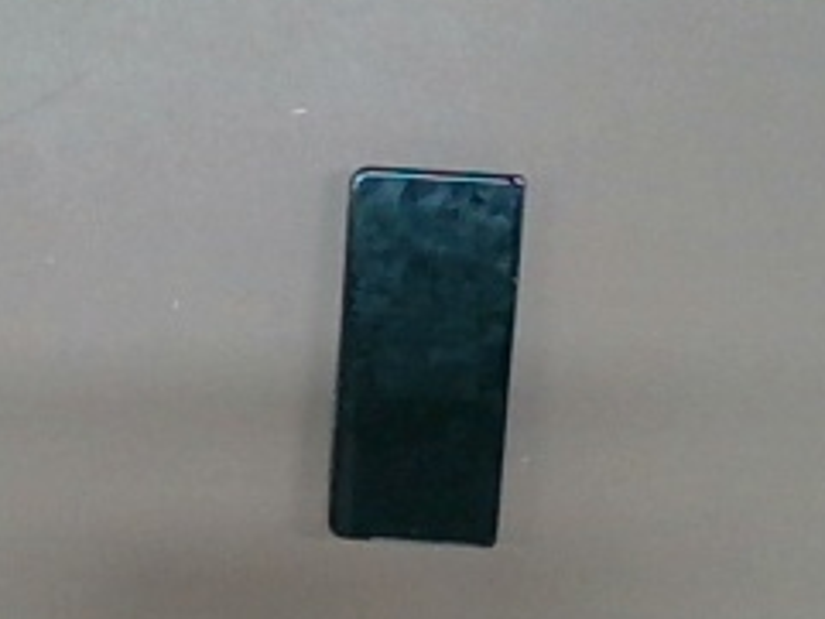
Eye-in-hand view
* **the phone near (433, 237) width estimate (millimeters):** 72
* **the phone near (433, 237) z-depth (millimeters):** 549
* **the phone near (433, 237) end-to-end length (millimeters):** 155
